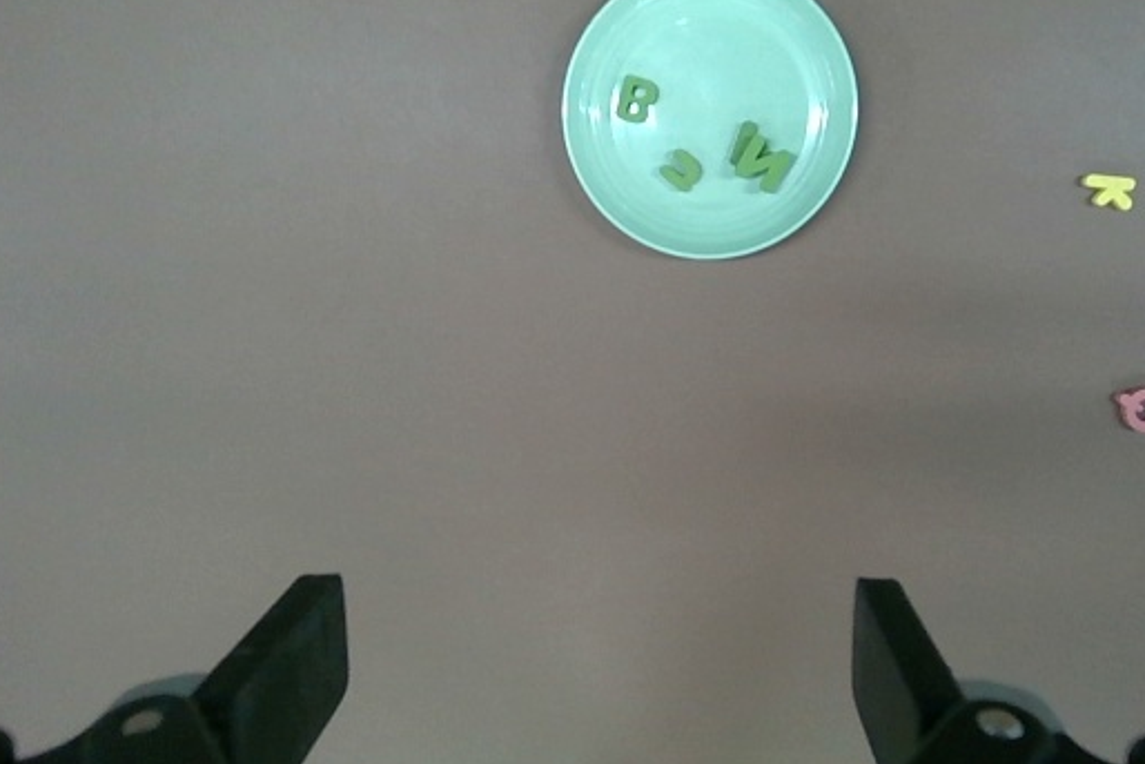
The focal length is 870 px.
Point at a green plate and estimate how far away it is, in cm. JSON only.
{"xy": [707, 47], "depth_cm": 59.7}
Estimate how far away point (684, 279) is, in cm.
62.6
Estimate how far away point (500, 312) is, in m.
0.637
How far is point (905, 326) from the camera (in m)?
0.622
